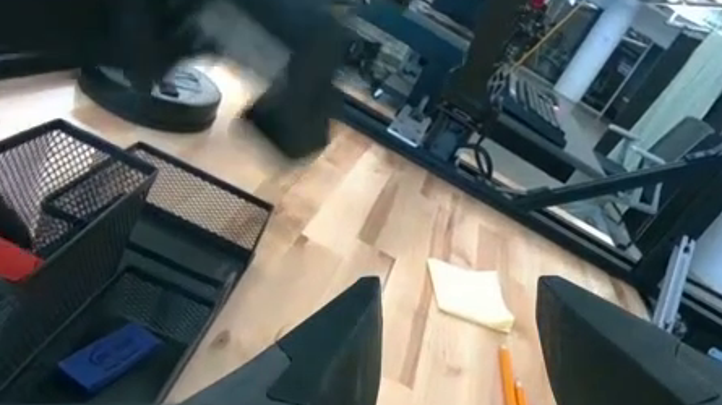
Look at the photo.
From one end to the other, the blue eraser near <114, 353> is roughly 4.3 centimeters.
